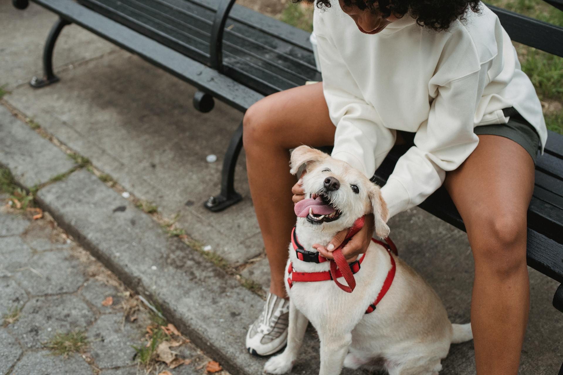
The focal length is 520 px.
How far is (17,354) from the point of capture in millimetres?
2211

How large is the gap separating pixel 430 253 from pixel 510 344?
3.41ft

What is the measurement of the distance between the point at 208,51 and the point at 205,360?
1.68 m

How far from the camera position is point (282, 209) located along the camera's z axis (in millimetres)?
2127

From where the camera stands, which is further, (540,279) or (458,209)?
(540,279)

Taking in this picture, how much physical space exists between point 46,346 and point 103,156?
136cm

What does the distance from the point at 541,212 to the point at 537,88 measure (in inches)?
80.0

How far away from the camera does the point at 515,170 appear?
1.70 meters

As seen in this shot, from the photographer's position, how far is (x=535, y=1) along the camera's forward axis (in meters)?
4.16

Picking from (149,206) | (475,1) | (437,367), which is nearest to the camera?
(475,1)

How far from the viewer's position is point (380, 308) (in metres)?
1.80

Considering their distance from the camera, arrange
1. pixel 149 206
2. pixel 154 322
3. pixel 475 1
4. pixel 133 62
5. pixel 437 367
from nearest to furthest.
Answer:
pixel 475 1 → pixel 437 367 → pixel 154 322 → pixel 149 206 → pixel 133 62

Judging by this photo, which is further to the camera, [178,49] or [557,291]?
[178,49]

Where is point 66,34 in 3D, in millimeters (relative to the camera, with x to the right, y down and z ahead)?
(-1925, -1376, 4695)

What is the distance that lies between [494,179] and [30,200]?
2.53m

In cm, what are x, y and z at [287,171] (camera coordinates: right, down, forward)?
(3, -7, 210)

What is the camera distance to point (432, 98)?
1.84m

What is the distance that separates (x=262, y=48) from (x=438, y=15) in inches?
60.7

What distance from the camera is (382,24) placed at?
1646 millimetres

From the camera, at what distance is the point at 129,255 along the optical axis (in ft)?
8.56

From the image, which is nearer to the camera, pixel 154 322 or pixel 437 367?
pixel 437 367

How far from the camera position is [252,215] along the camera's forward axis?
9.47 feet

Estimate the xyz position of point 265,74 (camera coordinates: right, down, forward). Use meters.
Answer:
(-0.08, -0.58, 2.71)
